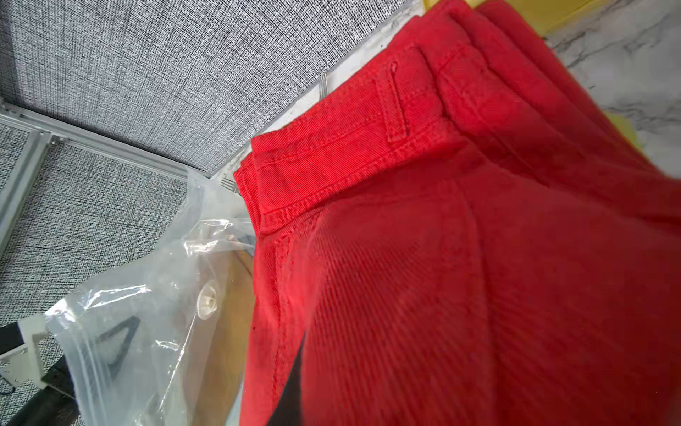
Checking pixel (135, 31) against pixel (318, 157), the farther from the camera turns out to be pixel (135, 31).
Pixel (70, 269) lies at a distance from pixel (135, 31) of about 0.561 m.
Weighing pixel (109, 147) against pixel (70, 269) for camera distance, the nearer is pixel (70, 269).
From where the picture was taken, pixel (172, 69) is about 0.490 m away.
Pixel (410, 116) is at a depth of 0.131 m.
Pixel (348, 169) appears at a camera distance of 0.149 m.
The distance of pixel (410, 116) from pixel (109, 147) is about 0.892 m.
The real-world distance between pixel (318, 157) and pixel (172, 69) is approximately 0.513 m.
